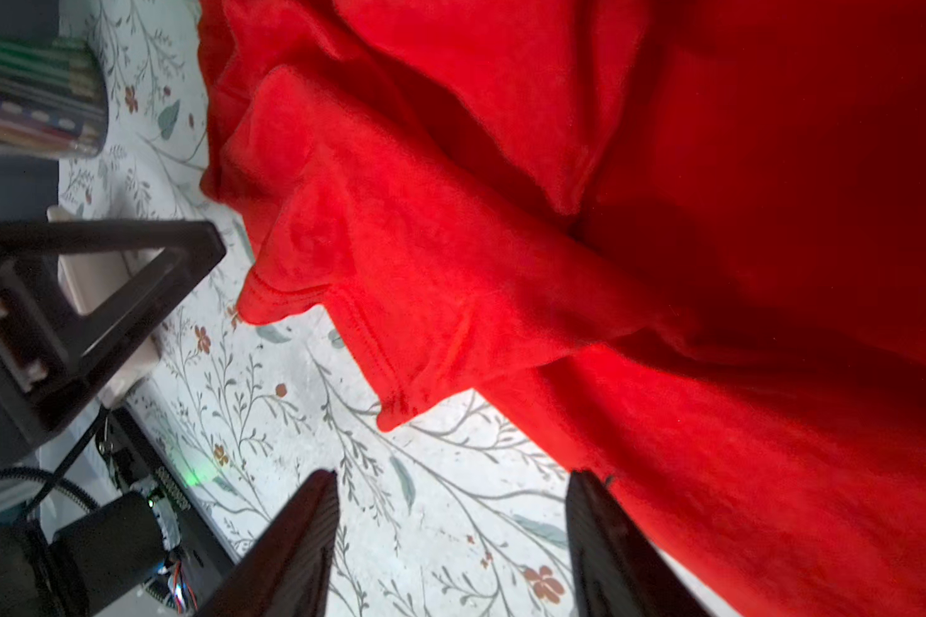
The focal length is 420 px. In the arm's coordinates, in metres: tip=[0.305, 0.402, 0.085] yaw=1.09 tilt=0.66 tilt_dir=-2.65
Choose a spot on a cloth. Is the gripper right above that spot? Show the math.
Cloth: at (648, 155)
Going straight down, the gripper lands at: (541, 394)
Offset right in the image ≈ 0.030 m
Offset up in the image ≈ 0.073 m
Image right, in the arm's axes = (cos(yaw), sin(yaw)) = (cos(1.09), sin(1.09)) = (0.462, 0.887)
Image up, in the arm's axes = (-sin(yaw), cos(yaw)) = (-0.887, 0.462)
Move = offset right · image right + offset up · image up = 0.030 · (0.462, 0.887) + 0.073 · (-0.887, 0.462) = (-0.051, 0.060) m
Goal = tip + move = (0.305, 0.402) + (-0.051, 0.060) = (0.254, 0.462) m
Distance to move = √((-0.051)² + 0.060²) = 0.079 m
Lined up (within 0.02 m)? 0.079 ≥ 0.02, so no
